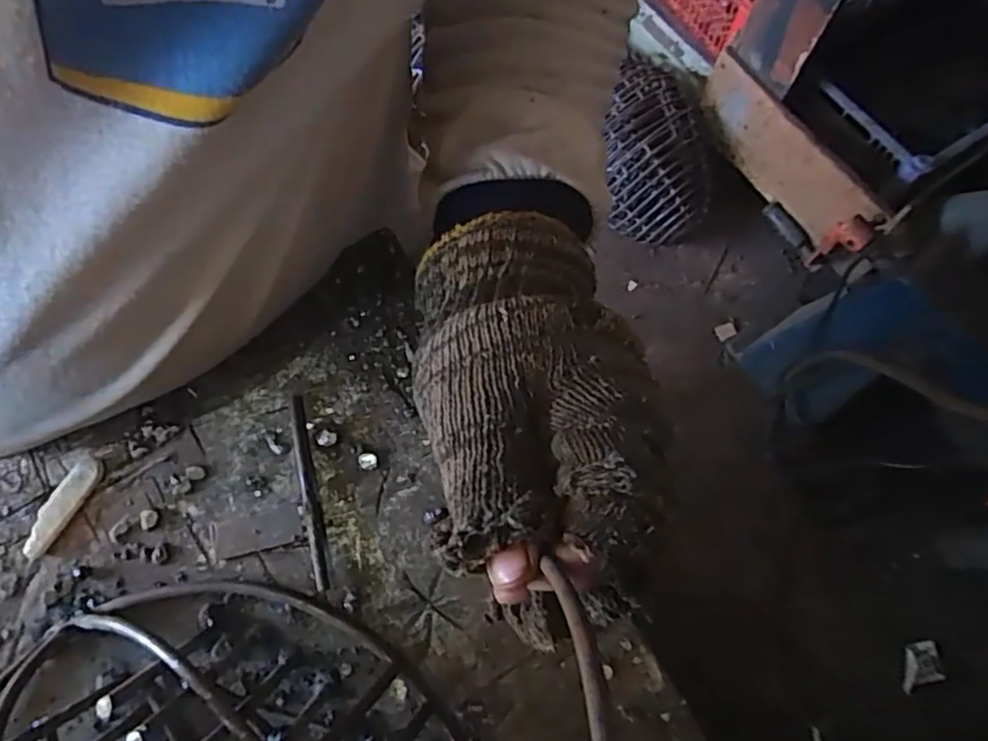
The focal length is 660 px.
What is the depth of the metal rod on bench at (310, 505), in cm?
29.5
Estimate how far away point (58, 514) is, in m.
0.295
